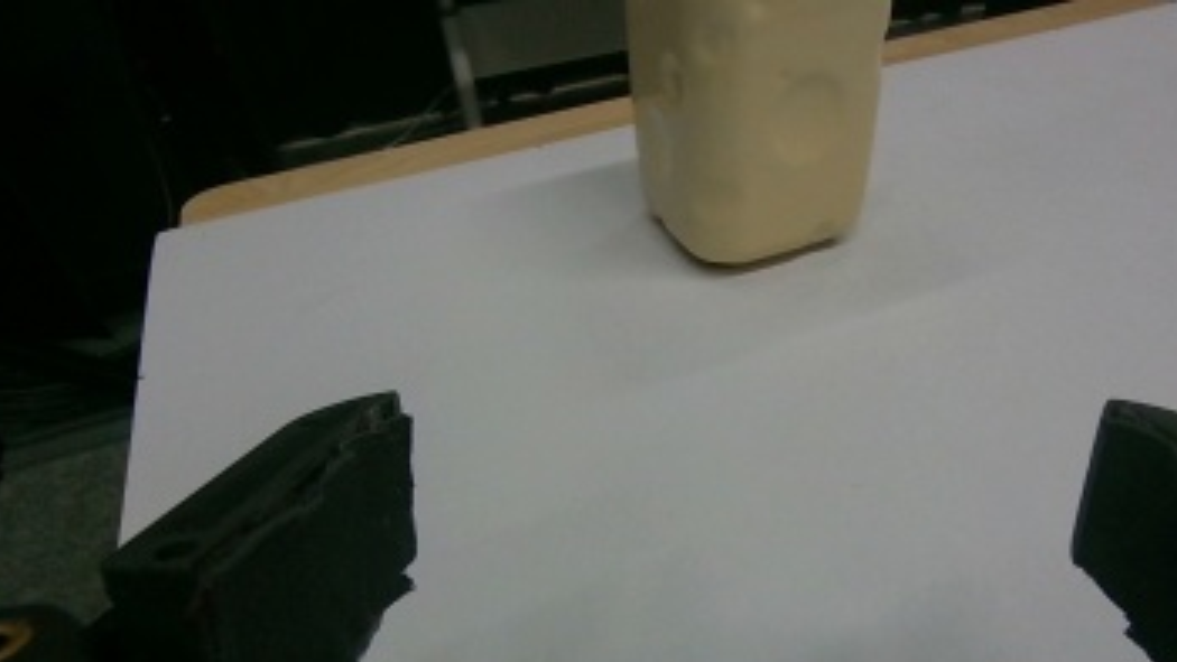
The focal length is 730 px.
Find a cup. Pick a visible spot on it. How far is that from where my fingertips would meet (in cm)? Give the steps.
Where the fingertips would meet: pixel (738, 452), depth: about 11.4 cm
Cup: pixel (758, 129), depth: about 26.5 cm
Forward = object depth - fingertip depth = 26.5 - 11.4 = 15.1 cm
Right of the fingertips: about 2.0 cm
Down from the fingertips: about -10.7 cm
Distance = sqrt(forward^2 + right^2 + down^2) = sqrt(15.1^2 + 2.0^2 + (-10.7)^2) = 18.6 cm
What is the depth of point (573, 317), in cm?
29.2
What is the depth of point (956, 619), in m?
0.187
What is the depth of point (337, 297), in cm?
31.1
